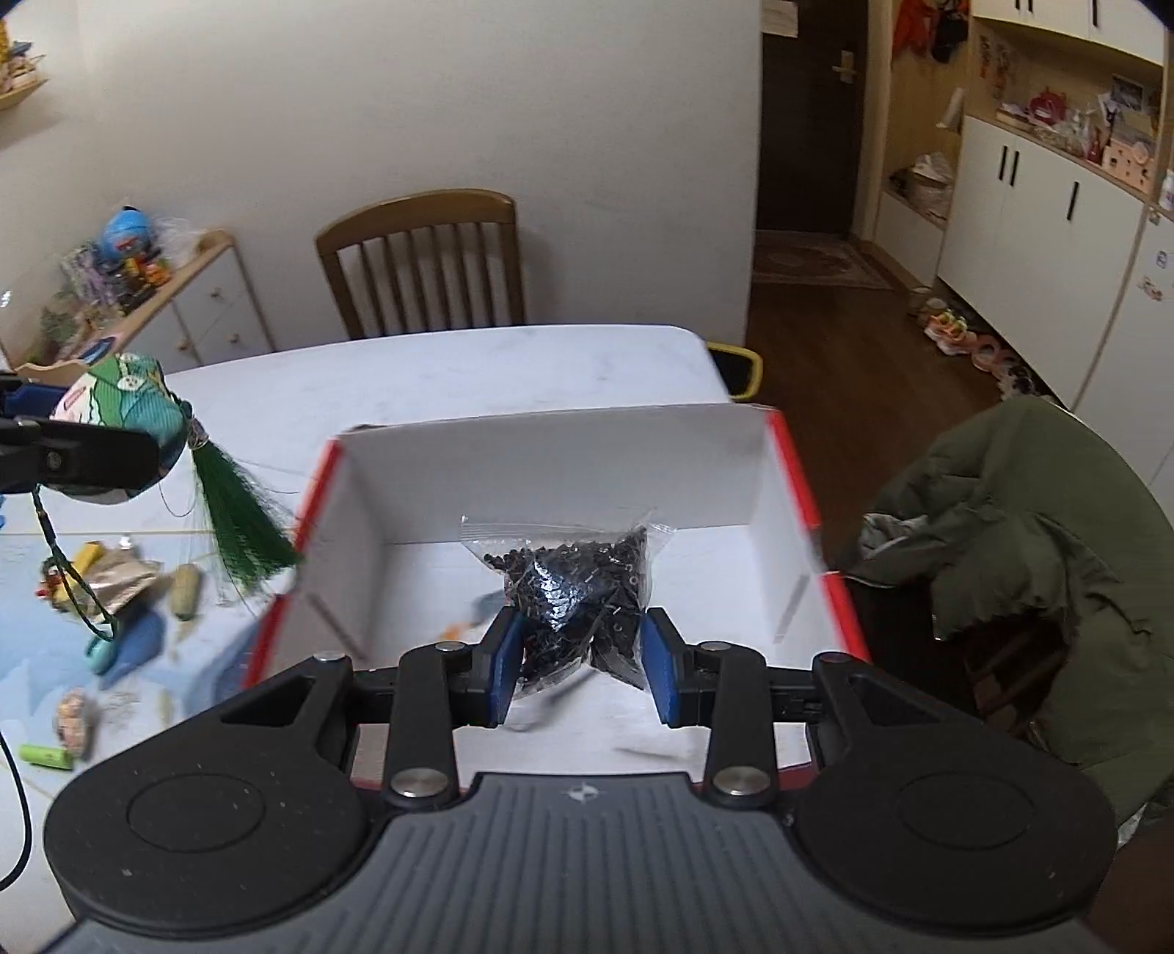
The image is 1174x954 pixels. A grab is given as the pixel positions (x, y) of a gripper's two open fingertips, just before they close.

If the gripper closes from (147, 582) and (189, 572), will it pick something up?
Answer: No

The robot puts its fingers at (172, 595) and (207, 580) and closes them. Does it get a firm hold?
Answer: Yes

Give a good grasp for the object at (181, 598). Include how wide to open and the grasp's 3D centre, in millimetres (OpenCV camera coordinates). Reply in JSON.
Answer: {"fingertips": [[164, 600], [214, 584]], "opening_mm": 59, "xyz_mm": [-334, 87, 374]}

